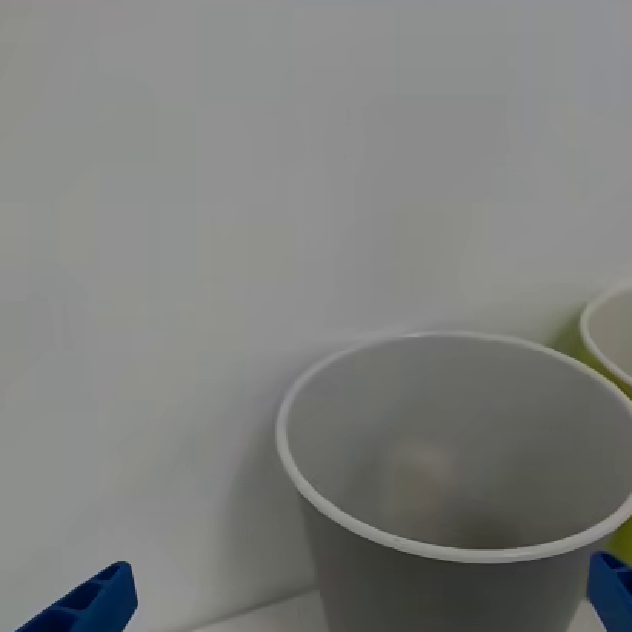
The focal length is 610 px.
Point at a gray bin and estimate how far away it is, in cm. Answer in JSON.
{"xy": [449, 525], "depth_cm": 49.0}
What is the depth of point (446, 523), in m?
0.490
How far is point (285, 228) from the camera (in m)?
0.358
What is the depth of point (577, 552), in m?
0.276
